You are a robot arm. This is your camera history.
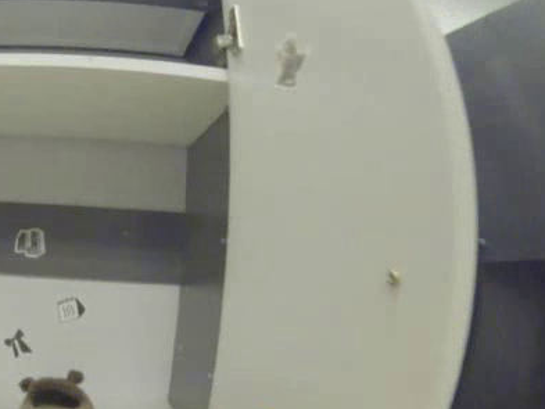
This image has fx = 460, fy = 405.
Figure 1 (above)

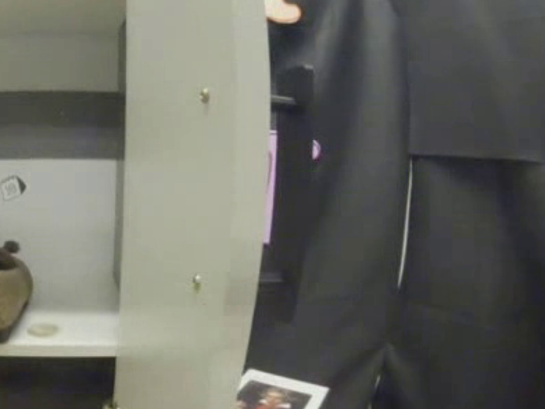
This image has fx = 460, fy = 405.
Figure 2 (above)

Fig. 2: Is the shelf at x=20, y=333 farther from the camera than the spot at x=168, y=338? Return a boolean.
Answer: True
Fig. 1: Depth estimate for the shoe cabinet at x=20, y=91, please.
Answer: Approx. 40.9 cm.
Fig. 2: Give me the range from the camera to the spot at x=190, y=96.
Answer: Approx. 23.3 cm.
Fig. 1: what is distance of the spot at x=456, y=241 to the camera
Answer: Approx. 17.2 cm.
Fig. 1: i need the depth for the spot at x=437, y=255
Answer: Approx. 17.8 cm.
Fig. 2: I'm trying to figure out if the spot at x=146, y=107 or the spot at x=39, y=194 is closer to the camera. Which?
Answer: The spot at x=146, y=107.
